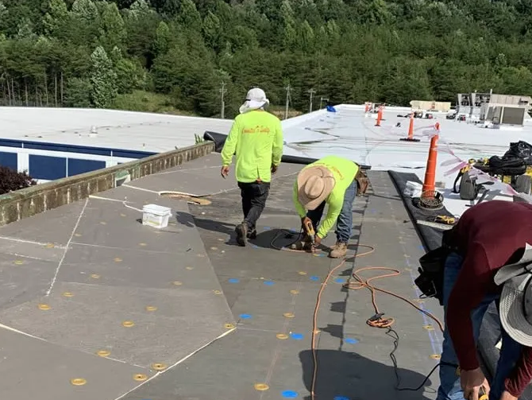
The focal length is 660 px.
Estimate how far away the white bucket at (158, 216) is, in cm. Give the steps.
Endpoints: (141, 215), (172, 215)
True span ≈ 32.8 cm
Span in the image = 172 − 141 = 31 px
Depth = focal length × true span / span in the image = 660 × 32.8 / 31 = 698.3 cm
